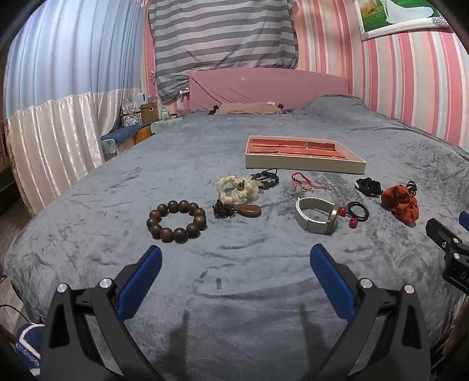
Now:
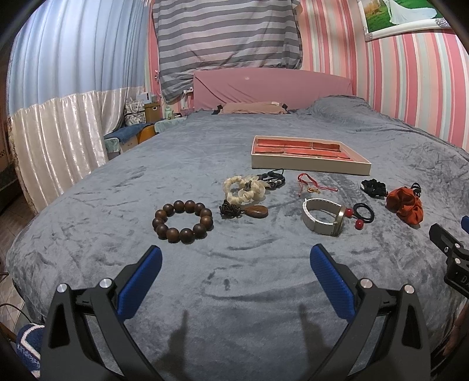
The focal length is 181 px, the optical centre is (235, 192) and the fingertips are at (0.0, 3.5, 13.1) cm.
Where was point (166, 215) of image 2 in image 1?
[161, 215]
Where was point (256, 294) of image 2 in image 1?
[247, 292]
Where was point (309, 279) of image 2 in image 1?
[300, 278]
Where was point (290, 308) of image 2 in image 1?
[281, 306]
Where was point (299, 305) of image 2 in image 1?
[290, 303]
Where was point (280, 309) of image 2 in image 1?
[270, 307]
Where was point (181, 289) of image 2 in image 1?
[174, 287]
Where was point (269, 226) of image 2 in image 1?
[261, 225]
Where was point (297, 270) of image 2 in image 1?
[288, 269]
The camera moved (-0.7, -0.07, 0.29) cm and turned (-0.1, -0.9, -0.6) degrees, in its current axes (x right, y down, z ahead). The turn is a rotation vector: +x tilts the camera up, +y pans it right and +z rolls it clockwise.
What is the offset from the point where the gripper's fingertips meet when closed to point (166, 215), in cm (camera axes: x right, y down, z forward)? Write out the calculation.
In image 1: (161, 215)
Lens distortion: small
Corrected for the turn = (161, 215) rotated by (0.1, 0.9, 0.6) degrees = (164, 214)
Parallax in x = 164 − 166 = -2 px, too small to triangulate
Depth by eye ≈ 28.6 cm
Right of the camera ≈ -11.4 cm
Down from the camera ≈ 3.8 cm
From the fingertips = (right, down, depth) − fingertips = (-11.4, 3.8, 28.6) − (0.0, 3.5, 13.1) = (-11.4, 0.3, 15.5) cm
Would the fingertips close on that exact spot? no
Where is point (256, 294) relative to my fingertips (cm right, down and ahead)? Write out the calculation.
In image 1: (247, 292)
Lens distortion: too large to triangulate
Depth by eye ≈ 15.9 cm
Right of the camera ≈ 2.1 cm
Down from the camera ≈ 10.2 cm
From the fingertips = (right, down, depth) − fingertips = (2.1, 10.2, 15.9) − (0.0, 3.5, 13.1) = (2.1, 6.7, 2.8) cm
Would the fingertips close on that exact spot? no
